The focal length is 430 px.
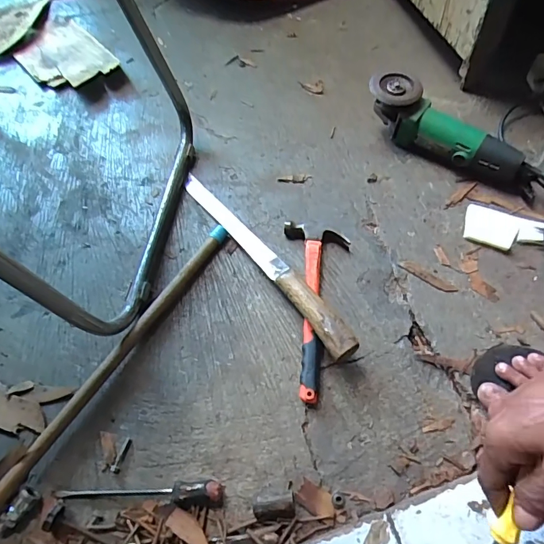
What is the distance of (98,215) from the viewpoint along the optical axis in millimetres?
682

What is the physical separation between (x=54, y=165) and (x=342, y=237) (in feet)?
1.67

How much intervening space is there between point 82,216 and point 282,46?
52.8 cm

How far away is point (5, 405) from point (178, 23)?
0.79 meters

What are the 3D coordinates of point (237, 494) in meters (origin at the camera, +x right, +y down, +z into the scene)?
(-0.040, 0.257, 0.495)

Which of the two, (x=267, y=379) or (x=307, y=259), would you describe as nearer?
(x=267, y=379)

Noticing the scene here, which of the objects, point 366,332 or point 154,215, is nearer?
point 366,332

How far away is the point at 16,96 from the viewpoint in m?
0.82

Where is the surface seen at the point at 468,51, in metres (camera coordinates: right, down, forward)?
(0.344, -0.386, 0.740)

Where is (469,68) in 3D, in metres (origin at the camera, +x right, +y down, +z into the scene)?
(0.357, -0.369, 0.765)

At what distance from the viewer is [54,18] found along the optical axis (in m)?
0.92

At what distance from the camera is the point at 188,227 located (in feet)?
2.20

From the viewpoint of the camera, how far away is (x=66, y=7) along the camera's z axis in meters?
0.93

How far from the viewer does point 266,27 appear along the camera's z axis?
0.87 m

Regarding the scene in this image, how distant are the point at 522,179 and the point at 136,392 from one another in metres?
0.66

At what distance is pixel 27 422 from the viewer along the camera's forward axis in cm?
53.1

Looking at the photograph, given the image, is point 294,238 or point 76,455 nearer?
point 76,455

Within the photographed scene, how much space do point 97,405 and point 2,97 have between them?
64.5 centimetres

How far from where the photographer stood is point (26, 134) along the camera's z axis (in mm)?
773

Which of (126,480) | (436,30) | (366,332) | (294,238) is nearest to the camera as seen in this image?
(126,480)

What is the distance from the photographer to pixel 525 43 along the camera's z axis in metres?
0.76

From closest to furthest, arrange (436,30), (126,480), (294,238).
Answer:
1. (126,480)
2. (294,238)
3. (436,30)

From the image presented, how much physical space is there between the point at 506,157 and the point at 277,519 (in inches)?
23.75
